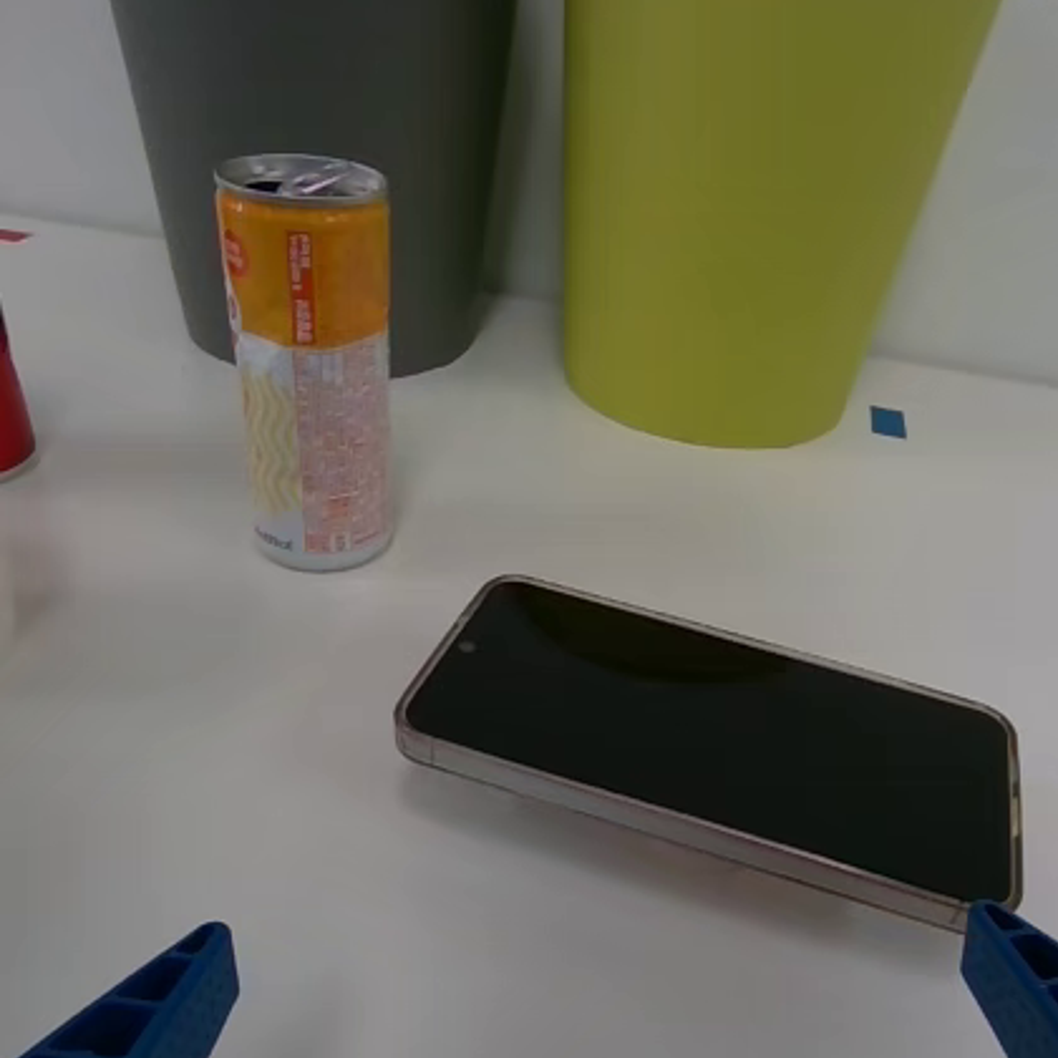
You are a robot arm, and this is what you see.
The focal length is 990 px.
the orange can longest dimension: 13.8cm
the orange can width estimate: 4.8cm
approx. length of the phone: 16.2cm
the gray bin at (391, 11) ↔ the phone at (855, 784) distance: 36.2cm
